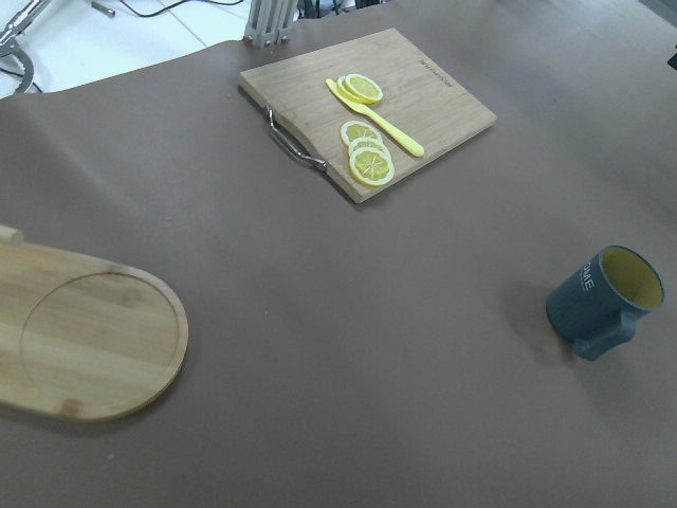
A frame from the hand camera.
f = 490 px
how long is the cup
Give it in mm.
121 mm
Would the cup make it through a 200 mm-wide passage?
yes
